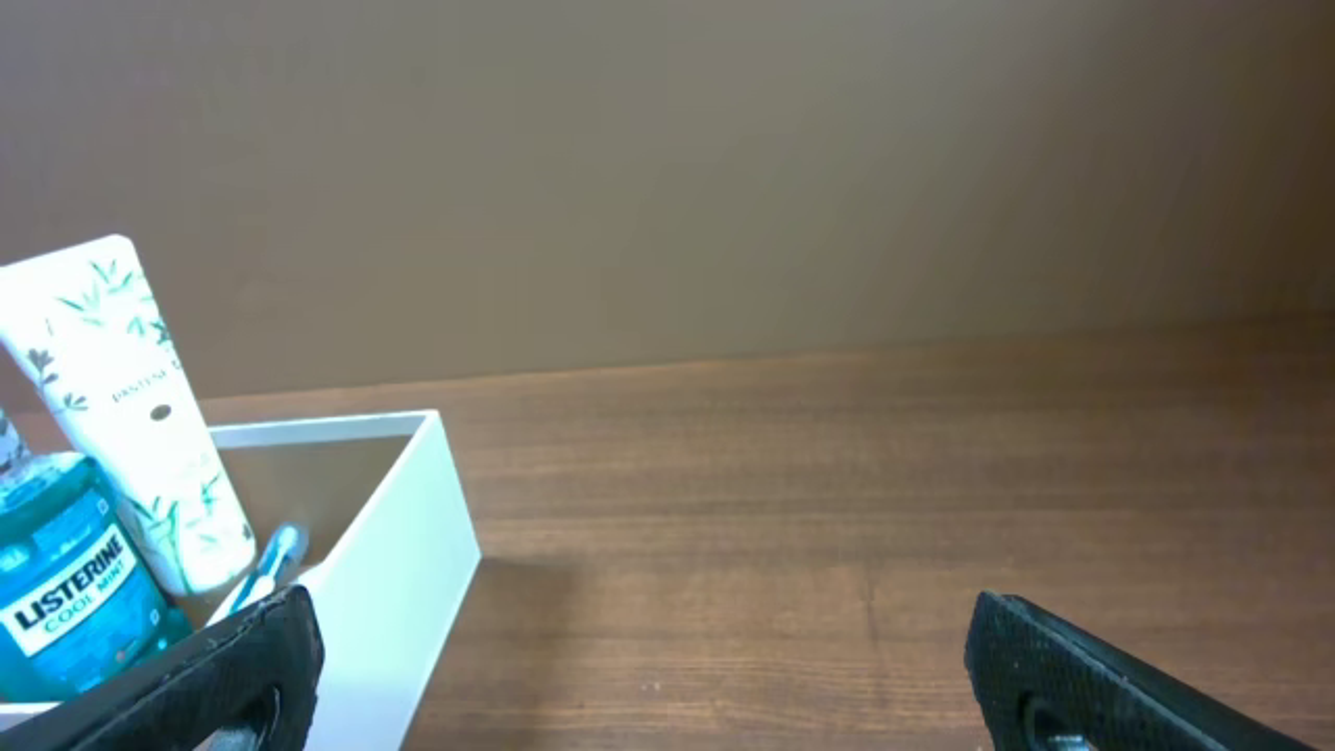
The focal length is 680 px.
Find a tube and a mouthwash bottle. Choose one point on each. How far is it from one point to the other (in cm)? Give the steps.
Tube: pixel (86, 334), depth ≈ 31.3 cm
Mouthwash bottle: pixel (90, 622), depth ≈ 28.9 cm
Gap across the image ≈ 12.8 cm
Depth gap = 31.3 - 28.9 = 2.4 cm
Distance = √(gap across the image² + depth gap²) = √(12.8² + 2.4²) = 13.0 cm
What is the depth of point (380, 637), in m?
0.286
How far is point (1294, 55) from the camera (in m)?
0.479
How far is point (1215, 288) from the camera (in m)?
0.562
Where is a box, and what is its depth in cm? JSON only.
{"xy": [397, 553], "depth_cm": 30.6}
